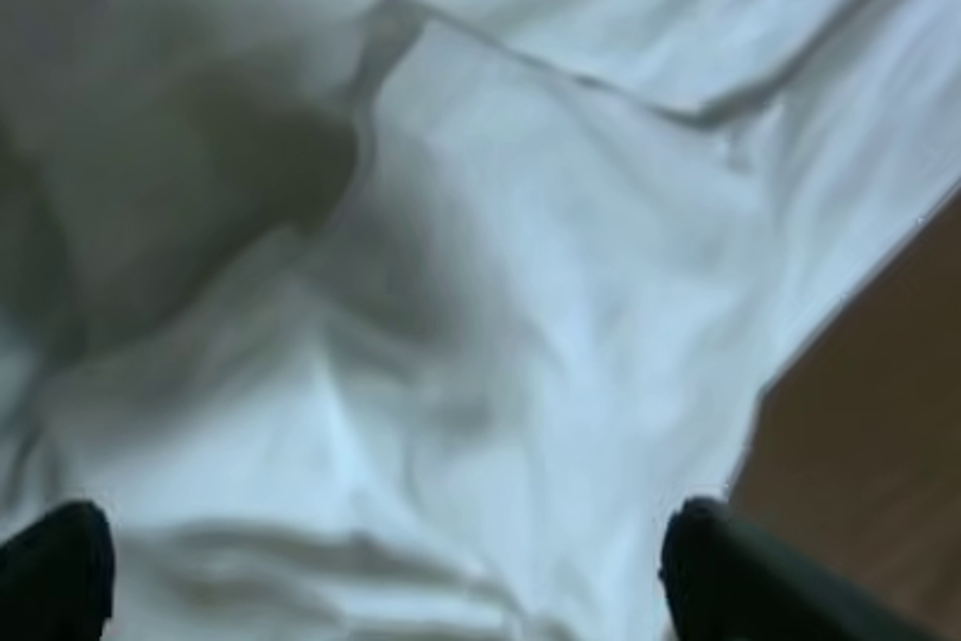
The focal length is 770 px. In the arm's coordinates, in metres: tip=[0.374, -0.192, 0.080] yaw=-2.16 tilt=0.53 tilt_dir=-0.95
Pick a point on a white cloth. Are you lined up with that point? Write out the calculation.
White cloth: pixel (357, 162)
Spot straight below the gripper: (311, 425)
Offset right in the picture ≈ 0.010 m
Offset up in the picture ≈ 0.061 m
Picture right, in the arm's axes = (cos(yaw), sin(yaw)) = (cos(-2.16), sin(-2.16)) = (-0.556, -0.831)
Picture up, in the arm's axes = (-sin(yaw), cos(yaw)) = (0.831, -0.556)
Move = offset right · picture right + offset up · picture up = 0.010 · (-0.556, -0.831) + 0.061 · (0.831, -0.556) = (0.045, -0.042) m
New position = tip + move = (0.374, -0.192) + (0.045, -0.042) = (0.419, -0.234) m
Length of the move = √(0.045² + (-0.042)²) = 0.062 m
Lined up (within 0.02 m)? 0.062 ≥ 0.02, so no
